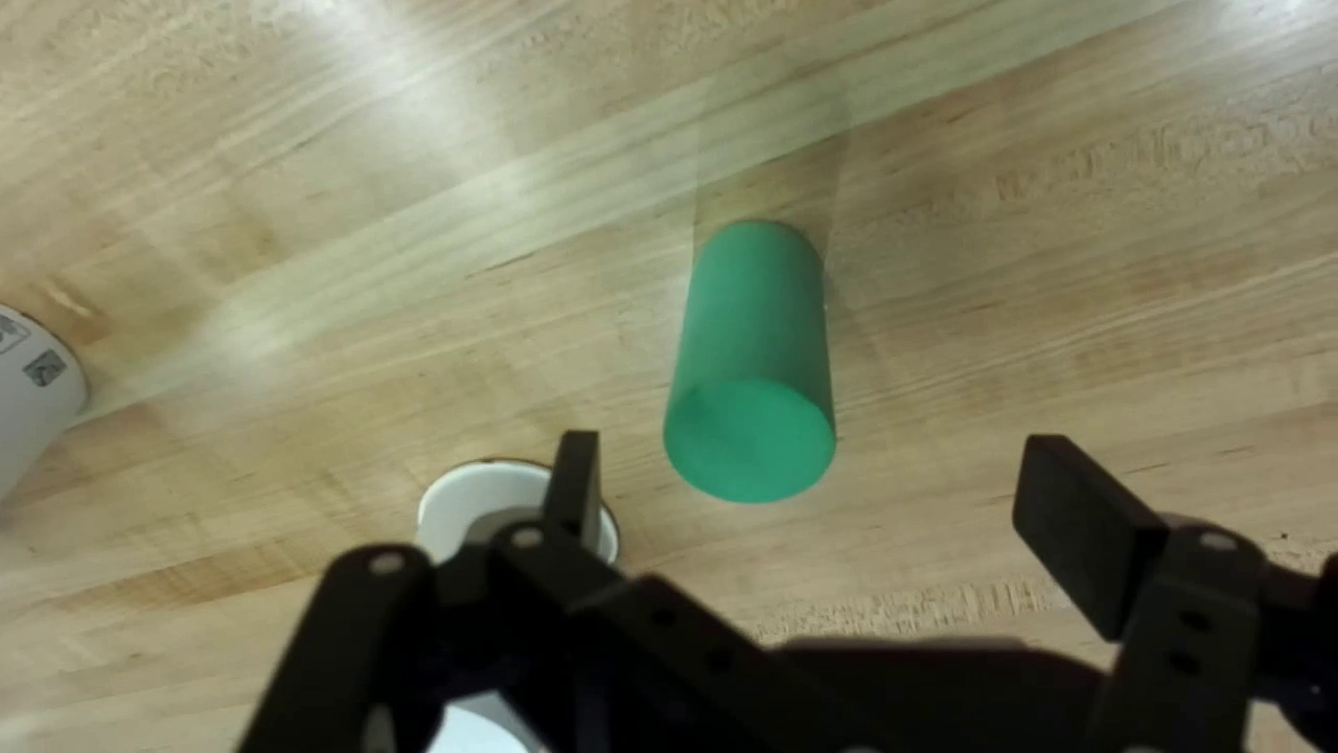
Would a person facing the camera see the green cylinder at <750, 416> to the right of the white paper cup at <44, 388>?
no

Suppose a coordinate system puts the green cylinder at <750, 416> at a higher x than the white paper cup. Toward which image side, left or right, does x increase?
right

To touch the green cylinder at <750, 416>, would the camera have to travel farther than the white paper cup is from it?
no

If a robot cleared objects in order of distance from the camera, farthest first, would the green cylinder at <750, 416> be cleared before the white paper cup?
no

